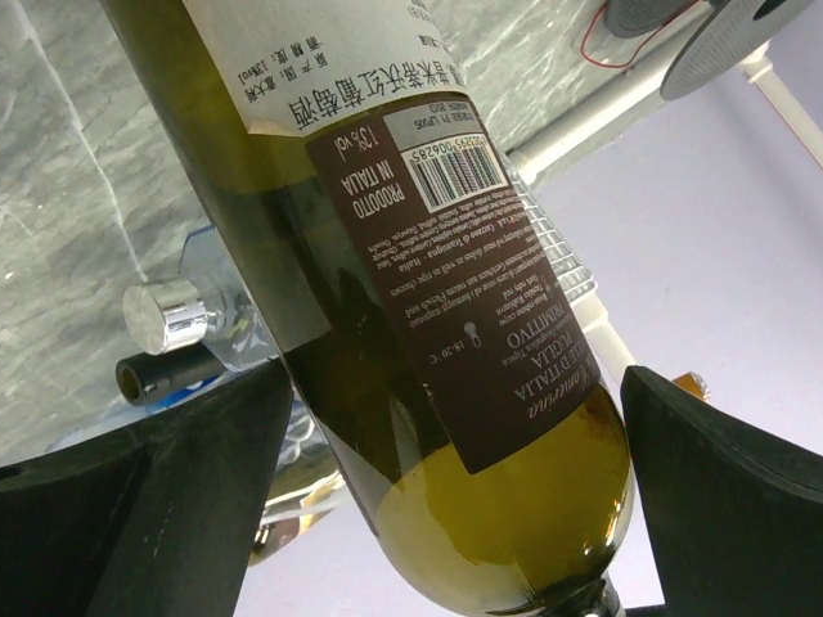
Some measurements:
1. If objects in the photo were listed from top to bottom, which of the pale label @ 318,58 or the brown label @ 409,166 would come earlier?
the pale label
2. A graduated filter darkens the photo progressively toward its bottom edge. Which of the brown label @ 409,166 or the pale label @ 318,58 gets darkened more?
the brown label
